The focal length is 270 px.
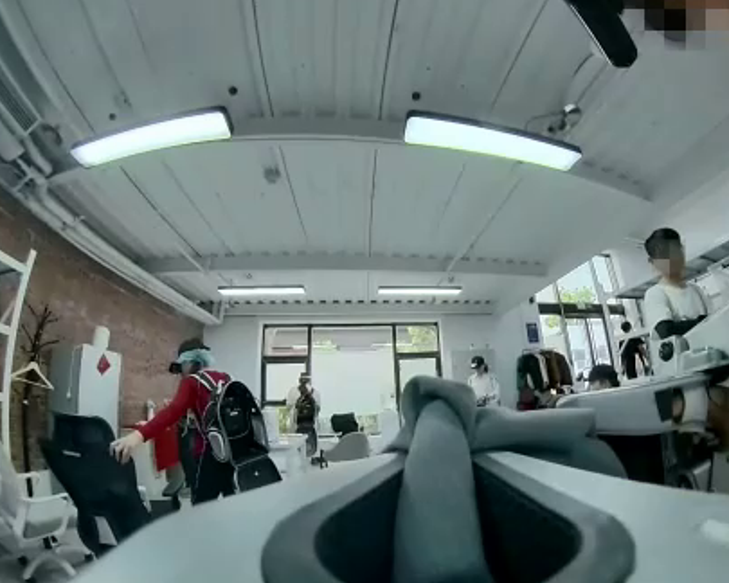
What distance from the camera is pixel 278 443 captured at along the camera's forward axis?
6.706 feet

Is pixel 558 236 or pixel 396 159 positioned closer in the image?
pixel 396 159

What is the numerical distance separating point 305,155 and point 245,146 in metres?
0.463

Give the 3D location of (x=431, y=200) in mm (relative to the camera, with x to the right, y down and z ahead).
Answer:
(613, -891, 2520)

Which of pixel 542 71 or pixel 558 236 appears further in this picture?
pixel 558 236

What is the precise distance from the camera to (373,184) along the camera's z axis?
2.380m

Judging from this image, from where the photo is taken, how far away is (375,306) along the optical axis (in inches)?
211.83

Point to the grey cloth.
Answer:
[445,511]

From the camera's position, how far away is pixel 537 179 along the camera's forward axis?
79.55 inches

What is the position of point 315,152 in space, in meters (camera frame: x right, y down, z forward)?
(-0.408, -1.077, 2.067)

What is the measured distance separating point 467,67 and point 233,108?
151.4 cm

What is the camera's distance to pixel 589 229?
2.548 metres

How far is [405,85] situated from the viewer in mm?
1486

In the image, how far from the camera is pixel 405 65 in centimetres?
136.5

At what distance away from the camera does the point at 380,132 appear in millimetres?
1684

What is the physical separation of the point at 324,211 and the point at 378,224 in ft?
1.900

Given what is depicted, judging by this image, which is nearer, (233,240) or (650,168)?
(650,168)

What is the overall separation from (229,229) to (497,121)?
285.0 centimetres
